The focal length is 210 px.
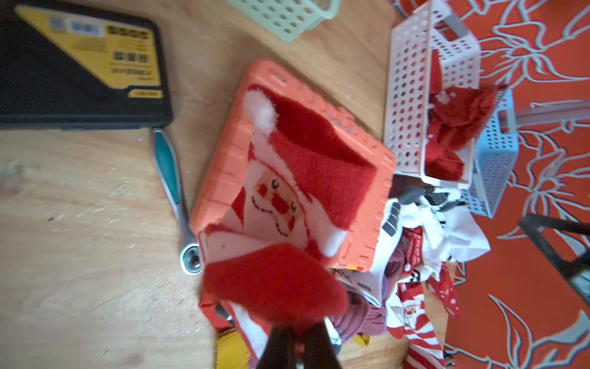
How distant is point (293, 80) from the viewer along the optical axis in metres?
0.231

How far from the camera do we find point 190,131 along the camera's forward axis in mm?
228

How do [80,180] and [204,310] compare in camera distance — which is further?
[204,310]

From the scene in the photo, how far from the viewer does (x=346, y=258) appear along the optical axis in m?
0.286

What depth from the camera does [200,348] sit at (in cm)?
24.2

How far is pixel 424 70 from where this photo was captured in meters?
0.343

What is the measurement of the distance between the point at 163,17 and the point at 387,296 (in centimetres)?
51.2

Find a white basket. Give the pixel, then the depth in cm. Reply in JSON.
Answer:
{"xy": [405, 95], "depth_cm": 36.9}

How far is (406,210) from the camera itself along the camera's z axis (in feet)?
1.380

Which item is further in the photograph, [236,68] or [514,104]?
[514,104]

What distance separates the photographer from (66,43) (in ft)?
0.521

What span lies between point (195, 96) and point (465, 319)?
912mm

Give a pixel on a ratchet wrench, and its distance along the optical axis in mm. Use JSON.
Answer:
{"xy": [172, 192], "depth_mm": 214}

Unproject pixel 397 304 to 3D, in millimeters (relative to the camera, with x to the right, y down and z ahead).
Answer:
(199, 235, 414)

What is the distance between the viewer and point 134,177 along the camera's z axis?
204mm

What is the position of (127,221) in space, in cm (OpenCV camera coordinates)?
(-16.7, 4.0, 20.3)

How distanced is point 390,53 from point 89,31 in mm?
445

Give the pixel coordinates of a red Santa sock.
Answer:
[286, 179]

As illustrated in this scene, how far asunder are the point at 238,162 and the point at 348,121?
0.514 feet
